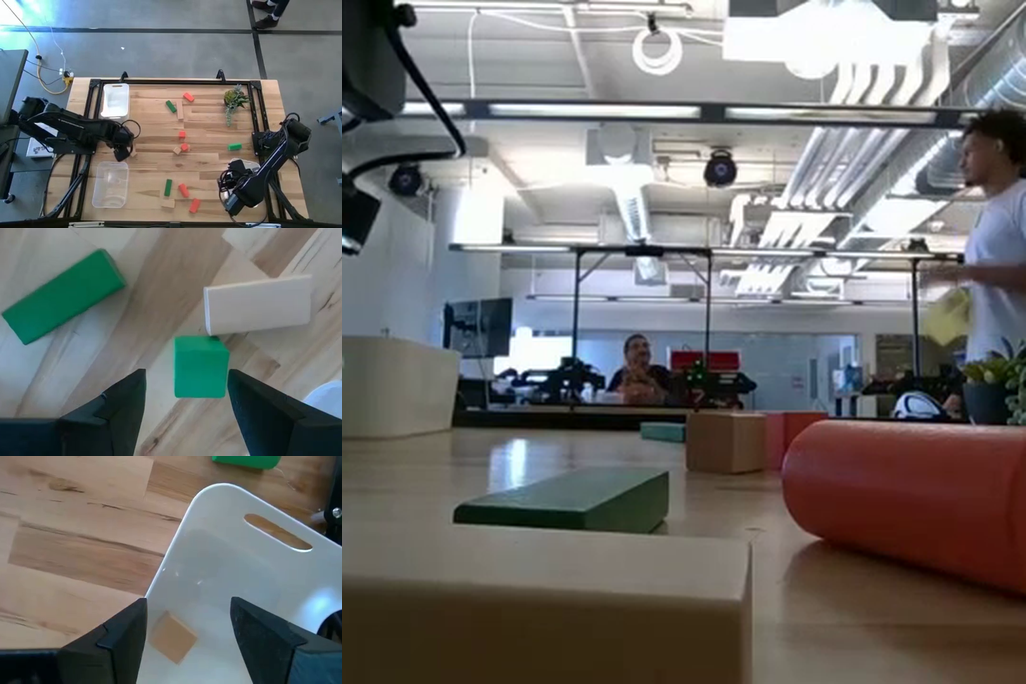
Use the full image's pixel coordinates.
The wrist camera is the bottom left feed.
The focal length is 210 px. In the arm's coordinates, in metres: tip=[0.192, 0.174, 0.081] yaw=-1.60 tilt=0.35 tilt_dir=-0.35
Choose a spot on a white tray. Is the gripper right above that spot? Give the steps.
White tray: at (269, 583)
Where the gripper would land: (171, 586)
Gap right in the image ≈ 0.105 m
Gap up in the image ≈ 0.003 m
Image right, in the arm's axes = (cos(yaw), sin(yaw)) = (cos(-1.60), sin(-1.60)) = (-0.029, -1.000)
Image up, in the arm's axes = (-sin(yaw), cos(yaw)) = (1.000, -0.029)
Move = gap right * image right + gap up * image up = 0.105 * (-0.029, -1.000) + 0.003 * (1.000, -0.029) = (0.000, -0.105) m
Target = tip + move = (0.192, 0.174) + (0.000, -0.105) = (0.192, 0.069) m
Length of the move = sqrt(0.000^2 + (-0.105)^2) = 0.105 m
Lined up (within 0.02 m)? 0.105 >= 0.02, so no
